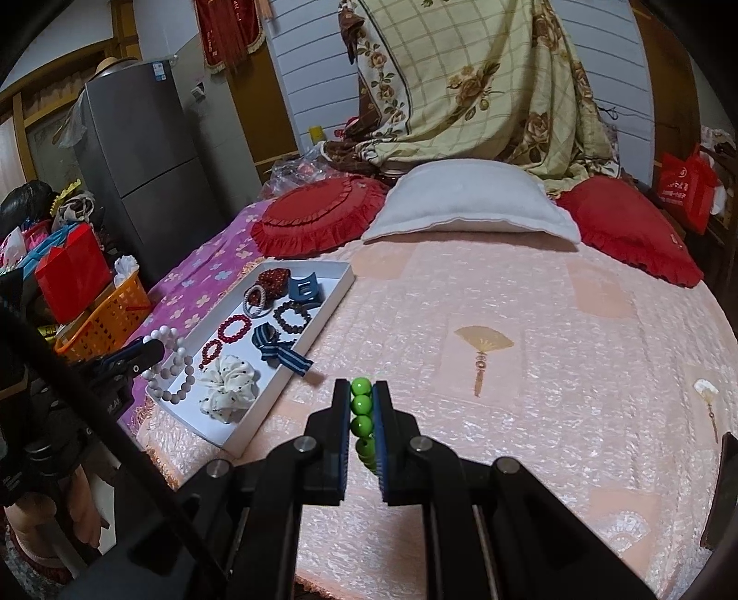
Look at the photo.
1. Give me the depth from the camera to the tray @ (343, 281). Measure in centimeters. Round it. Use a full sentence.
The tray @ (343, 281) appears at a camera distance of 44cm.
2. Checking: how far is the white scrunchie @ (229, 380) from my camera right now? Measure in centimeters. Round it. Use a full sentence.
From the lens, the white scrunchie @ (229, 380) is about 32cm away.
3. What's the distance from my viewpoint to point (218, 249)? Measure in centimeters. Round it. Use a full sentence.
The scene depth at point (218, 249) is 78cm.
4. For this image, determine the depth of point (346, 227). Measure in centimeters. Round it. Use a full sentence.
The scene depth at point (346, 227) is 57cm.
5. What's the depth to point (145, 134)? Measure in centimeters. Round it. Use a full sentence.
Relative to the camera, point (145, 134) sits at a depth of 89cm.
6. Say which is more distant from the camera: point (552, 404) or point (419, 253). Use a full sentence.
Comparing point (419, 253) and point (552, 404), the more distant object is point (419, 253).
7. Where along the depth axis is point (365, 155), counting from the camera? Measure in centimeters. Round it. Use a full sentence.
From where the picture was taken, point (365, 155) is about 94cm away.
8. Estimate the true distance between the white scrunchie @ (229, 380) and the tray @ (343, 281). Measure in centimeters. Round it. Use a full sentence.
The Euclidean distance from the white scrunchie @ (229, 380) to the tray @ (343, 281) measures 22cm.
